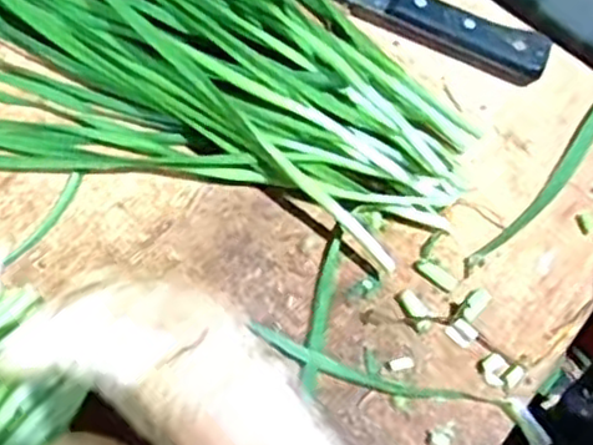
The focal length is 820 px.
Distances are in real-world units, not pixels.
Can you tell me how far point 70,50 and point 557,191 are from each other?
285 mm

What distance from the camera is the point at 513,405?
16.55 inches

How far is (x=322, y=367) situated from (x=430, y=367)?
0.180ft

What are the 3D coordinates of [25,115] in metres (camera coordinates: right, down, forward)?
(-0.152, -0.060, 0.445)

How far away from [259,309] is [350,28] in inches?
7.07

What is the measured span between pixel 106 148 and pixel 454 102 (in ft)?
0.670

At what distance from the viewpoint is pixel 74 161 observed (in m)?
0.438

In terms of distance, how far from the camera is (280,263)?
434 millimetres

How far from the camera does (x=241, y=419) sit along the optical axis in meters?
0.263

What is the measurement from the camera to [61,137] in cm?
44.1

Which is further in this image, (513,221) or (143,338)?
(513,221)

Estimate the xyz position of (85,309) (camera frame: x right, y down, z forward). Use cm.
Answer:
(-7.4, 3.0, 28.3)

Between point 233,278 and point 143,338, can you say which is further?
point 233,278

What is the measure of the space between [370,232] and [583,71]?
0.172 metres

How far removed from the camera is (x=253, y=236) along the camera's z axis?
0.438 m

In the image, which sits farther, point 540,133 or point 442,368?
point 540,133

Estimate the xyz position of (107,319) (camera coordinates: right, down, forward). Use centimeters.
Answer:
(-6.5, 3.3, 27.8)

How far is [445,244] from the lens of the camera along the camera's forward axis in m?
0.449

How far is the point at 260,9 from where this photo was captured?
454mm

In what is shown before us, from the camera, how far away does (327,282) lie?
1.422ft

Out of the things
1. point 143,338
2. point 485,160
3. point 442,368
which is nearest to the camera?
point 143,338

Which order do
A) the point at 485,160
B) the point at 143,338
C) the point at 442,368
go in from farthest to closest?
the point at 485,160
the point at 442,368
the point at 143,338

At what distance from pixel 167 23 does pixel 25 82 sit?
0.089m
